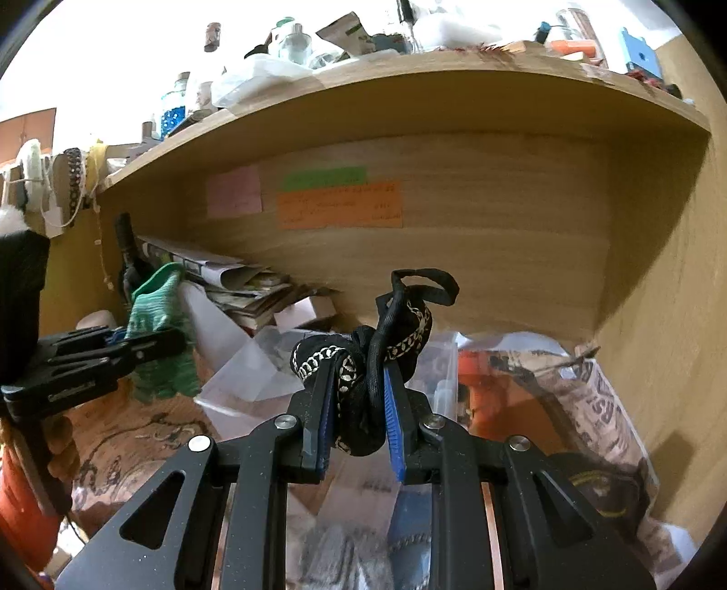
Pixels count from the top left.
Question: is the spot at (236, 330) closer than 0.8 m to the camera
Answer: Yep.

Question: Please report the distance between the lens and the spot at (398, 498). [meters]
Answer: It's about 0.209 m away.

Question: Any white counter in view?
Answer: Nope.

